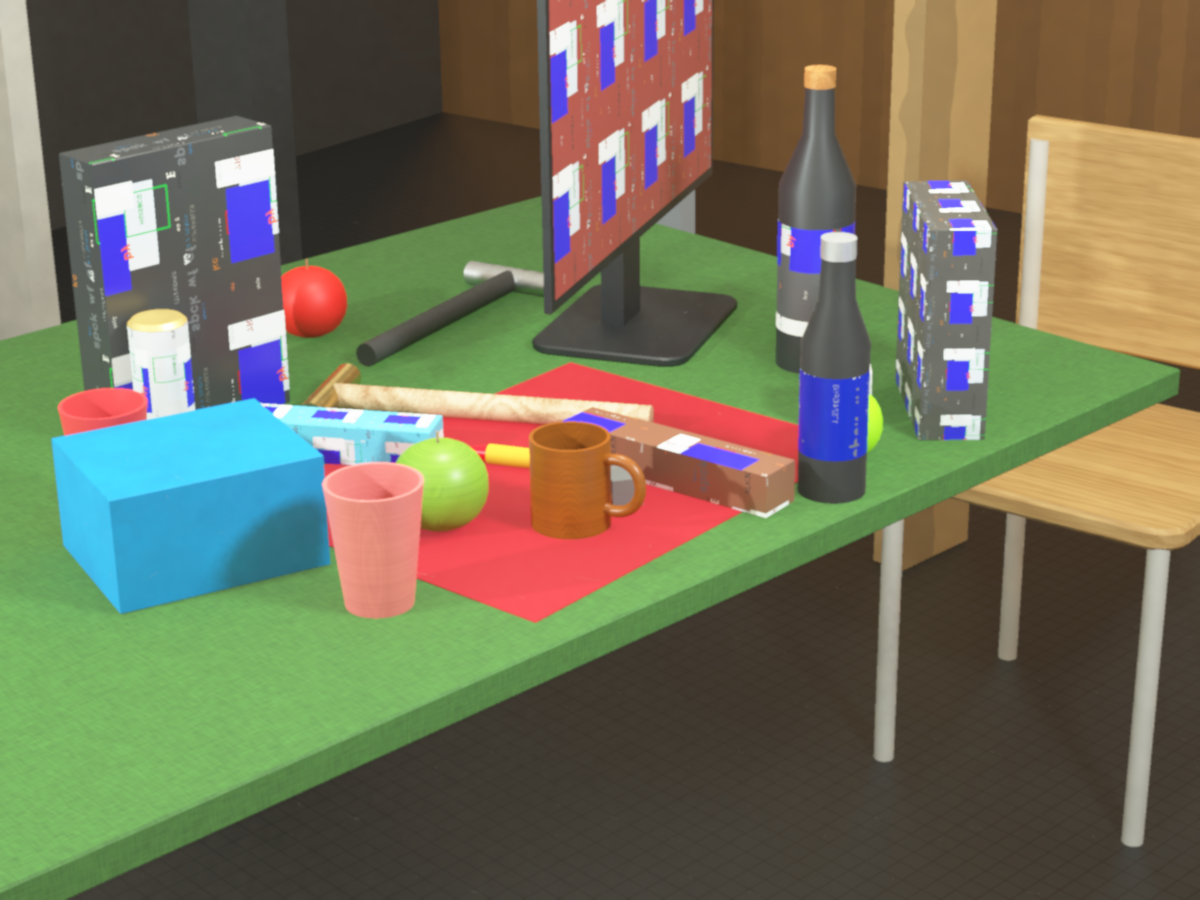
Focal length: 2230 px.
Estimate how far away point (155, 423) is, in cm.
185.5
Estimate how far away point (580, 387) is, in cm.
219.8
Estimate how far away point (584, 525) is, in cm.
186.1
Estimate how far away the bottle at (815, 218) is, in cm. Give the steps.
Real span ≈ 7.4 cm
Edge pixels: (778, 218), (854, 220)
Span in the image = sqrt((854 - 778)^2 + (220 - 218)^2) = 76 px
Depth = focal length * real span / span in the image = 2230 * 7.4 / 76 = 217.1 cm
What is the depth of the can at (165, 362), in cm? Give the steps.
Real span ≈ 5.2 cm
Edge pixels: (131, 366), (190, 360)
Span in the image = sqrt((190 - 131)^2 + (366 - 360)^2) = 59 px
Depth = focal length * real span / span in the image = 2230 * 5.2 / 59 = 196.5 cm
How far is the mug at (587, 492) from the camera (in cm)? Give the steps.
Real span ≈ 10.1 cm
Edge pixels: (586, 422), (589, 537)
Span in the image = sqrt((589 - 586)^2 + (537 - 422)^2) = 115 px
Depth = focal length * real span / span in the image = 2230 * 10.1 / 115 = 195.9 cm
